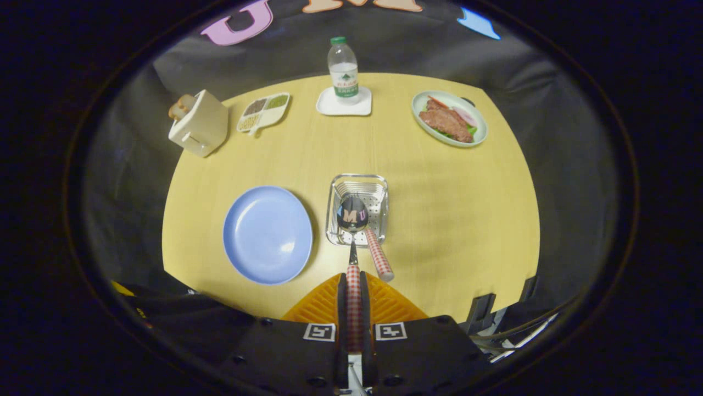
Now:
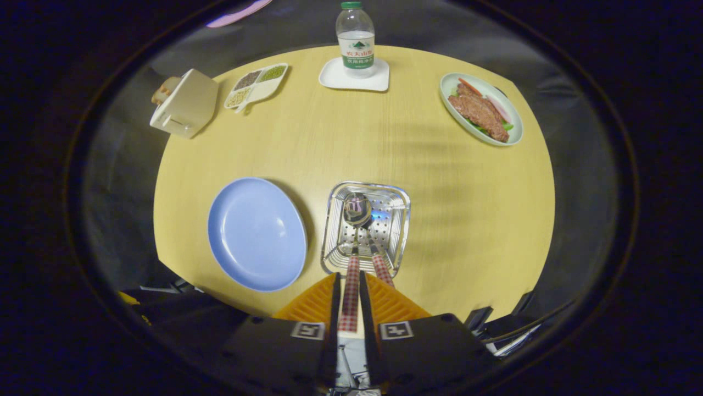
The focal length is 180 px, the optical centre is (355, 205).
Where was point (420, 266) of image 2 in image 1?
[411, 254]
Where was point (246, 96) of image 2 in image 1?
[256, 121]
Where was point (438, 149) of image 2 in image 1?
[414, 158]
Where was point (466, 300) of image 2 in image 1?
[466, 289]
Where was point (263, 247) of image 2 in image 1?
[273, 246]
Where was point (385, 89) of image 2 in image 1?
[369, 113]
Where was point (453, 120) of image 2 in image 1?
[424, 131]
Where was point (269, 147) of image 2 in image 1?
[279, 164]
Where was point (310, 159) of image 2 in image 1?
[312, 172]
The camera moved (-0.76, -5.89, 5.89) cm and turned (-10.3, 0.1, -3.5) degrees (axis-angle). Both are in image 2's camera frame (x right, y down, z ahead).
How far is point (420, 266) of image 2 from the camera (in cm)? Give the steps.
In image 1: (411, 254)
Lens distortion: too large to triangulate
Estimated depth ≈ 25.5 cm
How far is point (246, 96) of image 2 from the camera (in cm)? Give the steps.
In image 1: (256, 121)
Lens distortion: too large to triangulate
Estimated depth ≈ 27.5 cm
